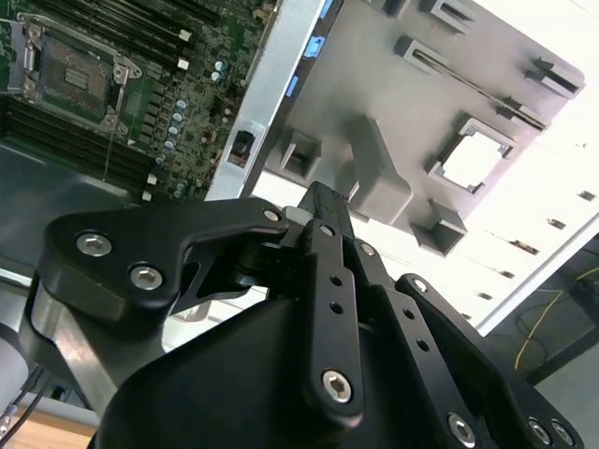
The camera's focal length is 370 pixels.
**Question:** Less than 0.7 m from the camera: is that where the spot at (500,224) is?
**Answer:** Yes.

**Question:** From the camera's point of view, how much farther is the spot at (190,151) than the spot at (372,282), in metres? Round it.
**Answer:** 0.25 m farther.

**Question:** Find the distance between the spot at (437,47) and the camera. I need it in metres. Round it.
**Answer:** Somewhere near 0.31 m.

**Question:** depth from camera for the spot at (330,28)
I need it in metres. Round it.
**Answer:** Roughly 0.30 m.

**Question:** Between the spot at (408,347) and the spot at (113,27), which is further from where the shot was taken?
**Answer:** The spot at (113,27) is the more distant one.

